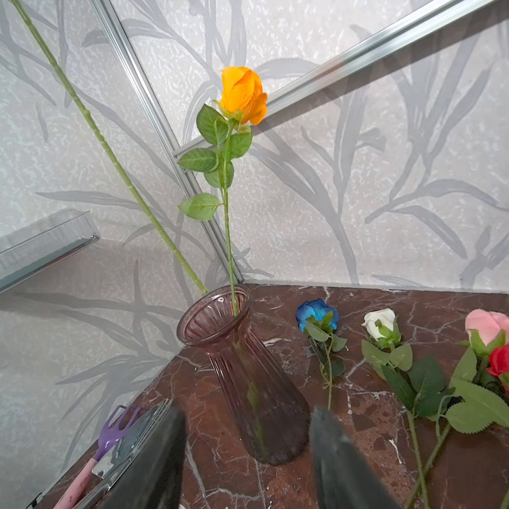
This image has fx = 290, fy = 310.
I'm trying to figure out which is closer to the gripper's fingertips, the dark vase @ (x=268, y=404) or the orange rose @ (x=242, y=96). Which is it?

the dark vase

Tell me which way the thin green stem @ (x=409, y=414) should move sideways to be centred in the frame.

left

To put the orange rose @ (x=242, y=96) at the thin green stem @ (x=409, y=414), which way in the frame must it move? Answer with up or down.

down

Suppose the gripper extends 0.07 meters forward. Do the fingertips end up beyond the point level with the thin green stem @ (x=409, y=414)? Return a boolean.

false

